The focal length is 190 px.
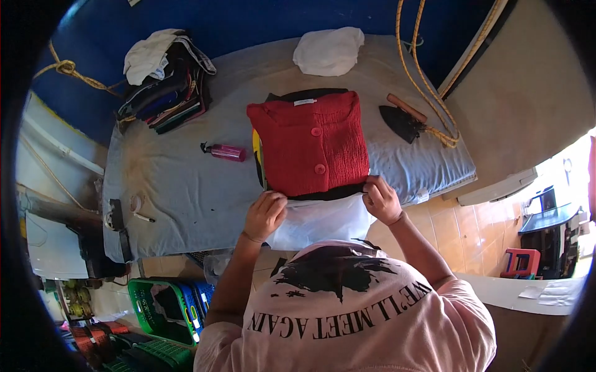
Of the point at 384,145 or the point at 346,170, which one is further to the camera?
the point at 384,145

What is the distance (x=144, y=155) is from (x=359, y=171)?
0.932 m

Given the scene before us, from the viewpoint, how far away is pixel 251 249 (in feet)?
1.287

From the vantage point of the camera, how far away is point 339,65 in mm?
746

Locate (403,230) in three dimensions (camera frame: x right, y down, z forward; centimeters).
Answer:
(21.2, 11.9, 38.5)

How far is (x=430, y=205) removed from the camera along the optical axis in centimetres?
134.4

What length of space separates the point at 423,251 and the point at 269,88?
2.585ft

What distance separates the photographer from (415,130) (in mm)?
652

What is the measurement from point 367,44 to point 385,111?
0.505m

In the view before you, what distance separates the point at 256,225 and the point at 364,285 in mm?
253

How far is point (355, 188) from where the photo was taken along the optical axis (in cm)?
41.4

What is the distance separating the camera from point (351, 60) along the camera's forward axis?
0.756m

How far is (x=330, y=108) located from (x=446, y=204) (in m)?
1.482

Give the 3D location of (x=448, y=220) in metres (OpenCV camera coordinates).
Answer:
(1.186, 0.368, 1.293)

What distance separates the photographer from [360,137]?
1.392ft

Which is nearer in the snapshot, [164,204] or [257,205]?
[257,205]

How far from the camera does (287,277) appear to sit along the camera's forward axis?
249 mm

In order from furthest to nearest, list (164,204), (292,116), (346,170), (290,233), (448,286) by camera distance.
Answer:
(164,204)
(290,233)
(292,116)
(346,170)
(448,286)

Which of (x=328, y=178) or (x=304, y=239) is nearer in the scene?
(x=328, y=178)

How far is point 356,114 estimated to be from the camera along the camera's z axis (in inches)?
17.71

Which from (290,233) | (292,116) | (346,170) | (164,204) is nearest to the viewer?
(346,170)

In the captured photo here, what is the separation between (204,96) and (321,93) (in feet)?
1.835

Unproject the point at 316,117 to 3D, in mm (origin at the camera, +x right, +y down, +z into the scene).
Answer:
(15, -140, 426)
